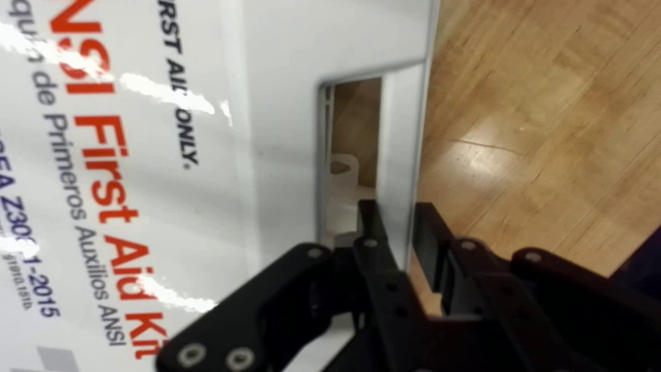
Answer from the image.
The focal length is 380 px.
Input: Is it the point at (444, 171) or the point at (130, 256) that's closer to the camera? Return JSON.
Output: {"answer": "point at (130, 256)"}
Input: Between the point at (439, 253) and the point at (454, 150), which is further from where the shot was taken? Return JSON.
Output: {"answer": "point at (454, 150)"}
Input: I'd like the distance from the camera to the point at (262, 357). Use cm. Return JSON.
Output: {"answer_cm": 8.2}
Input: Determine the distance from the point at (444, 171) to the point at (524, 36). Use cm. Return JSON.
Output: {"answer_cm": 8.1}
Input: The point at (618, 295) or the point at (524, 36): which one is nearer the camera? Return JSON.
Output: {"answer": "point at (618, 295)"}
